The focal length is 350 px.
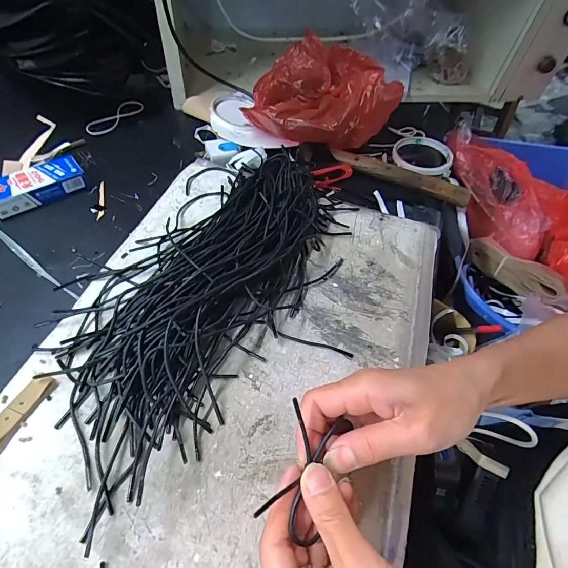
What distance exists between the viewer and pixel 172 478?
9.55 inches

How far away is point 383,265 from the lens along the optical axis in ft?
1.208

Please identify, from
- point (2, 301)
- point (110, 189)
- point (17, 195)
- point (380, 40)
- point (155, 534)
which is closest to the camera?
point (155, 534)

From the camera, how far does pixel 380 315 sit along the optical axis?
0.334m

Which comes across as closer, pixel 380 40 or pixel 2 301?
pixel 2 301

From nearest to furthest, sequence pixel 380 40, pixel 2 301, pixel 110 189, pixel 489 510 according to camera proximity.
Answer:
pixel 489 510
pixel 2 301
pixel 110 189
pixel 380 40

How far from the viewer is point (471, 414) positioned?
0.206 meters

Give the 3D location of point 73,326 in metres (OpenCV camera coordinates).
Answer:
(-0.182, 0.036, 0.304)

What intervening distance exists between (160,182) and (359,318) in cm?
31.7

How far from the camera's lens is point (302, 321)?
32.5 centimetres

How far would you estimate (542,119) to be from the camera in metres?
1.852

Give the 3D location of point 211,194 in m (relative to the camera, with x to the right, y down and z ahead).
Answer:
(-0.085, -0.105, 0.414)

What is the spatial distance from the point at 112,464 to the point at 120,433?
2.0 cm

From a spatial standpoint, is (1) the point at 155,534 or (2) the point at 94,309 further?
(2) the point at 94,309

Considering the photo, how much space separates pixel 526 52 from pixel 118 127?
65.4 centimetres

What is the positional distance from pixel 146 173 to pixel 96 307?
0.771 ft

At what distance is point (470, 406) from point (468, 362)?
0.129 ft

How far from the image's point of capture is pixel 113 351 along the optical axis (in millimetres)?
273

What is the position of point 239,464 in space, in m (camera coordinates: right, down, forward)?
(-0.032, 0.128, 0.251)

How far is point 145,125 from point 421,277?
0.463 meters

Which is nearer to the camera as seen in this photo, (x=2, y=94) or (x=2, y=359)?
(x=2, y=359)

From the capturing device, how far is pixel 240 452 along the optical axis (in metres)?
0.256

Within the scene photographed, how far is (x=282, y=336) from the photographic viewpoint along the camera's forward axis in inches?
12.31
